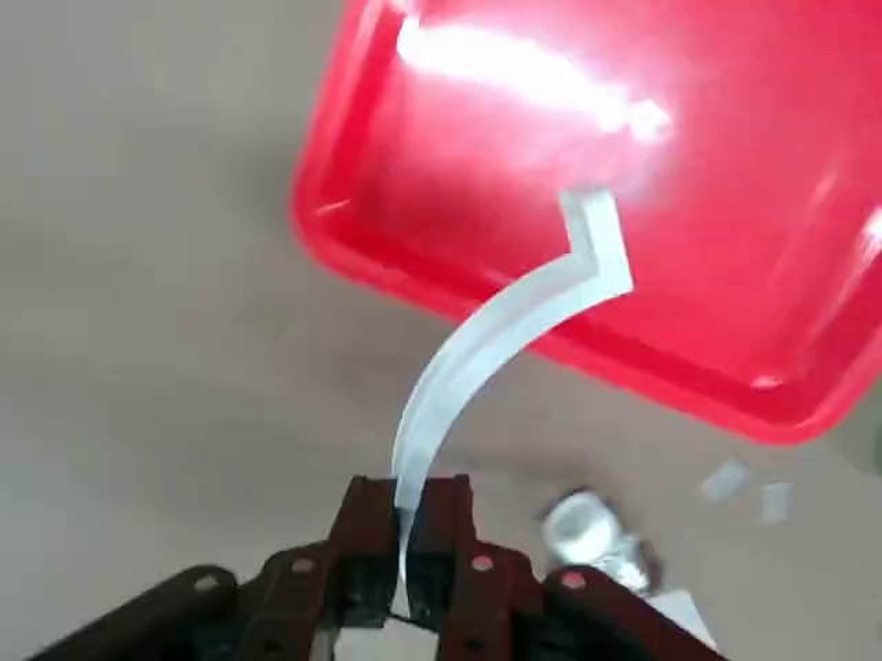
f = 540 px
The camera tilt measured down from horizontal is 70 degrees.
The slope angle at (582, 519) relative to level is 79 degrees.
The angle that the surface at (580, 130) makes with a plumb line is 89 degrees.
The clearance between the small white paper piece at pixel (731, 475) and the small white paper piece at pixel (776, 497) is 0.015 m.
